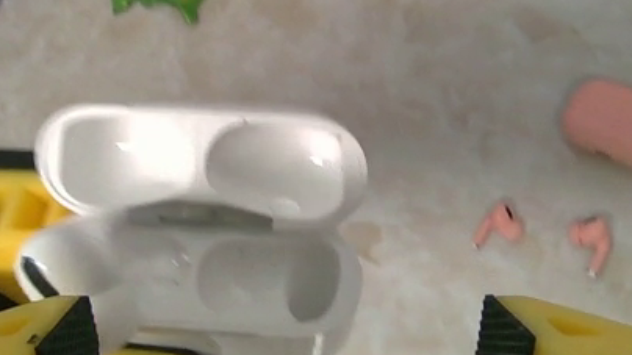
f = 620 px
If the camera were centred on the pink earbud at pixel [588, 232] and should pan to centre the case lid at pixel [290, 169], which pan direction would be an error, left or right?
Right.
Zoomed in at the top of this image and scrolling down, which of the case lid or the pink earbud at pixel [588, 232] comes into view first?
The case lid.
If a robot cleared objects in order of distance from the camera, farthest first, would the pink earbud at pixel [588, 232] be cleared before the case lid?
Yes.
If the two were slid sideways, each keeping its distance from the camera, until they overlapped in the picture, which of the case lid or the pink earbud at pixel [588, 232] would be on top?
The case lid.
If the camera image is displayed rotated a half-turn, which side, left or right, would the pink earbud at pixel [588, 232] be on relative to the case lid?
Left.
